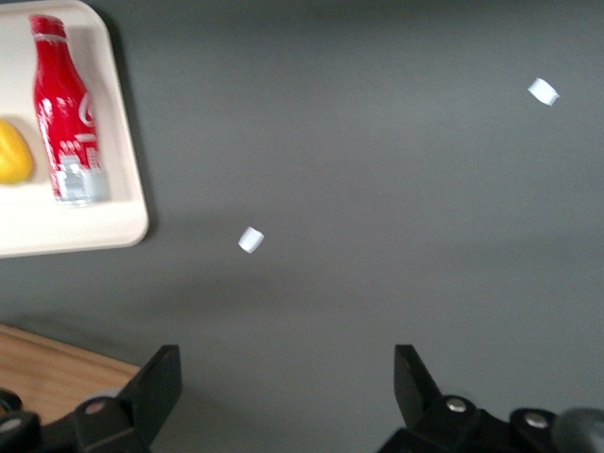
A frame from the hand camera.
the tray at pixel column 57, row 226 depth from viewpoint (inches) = 17.6
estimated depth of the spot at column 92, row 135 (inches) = 15.7
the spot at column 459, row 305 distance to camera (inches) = 18.7
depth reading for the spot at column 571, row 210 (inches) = 17.4
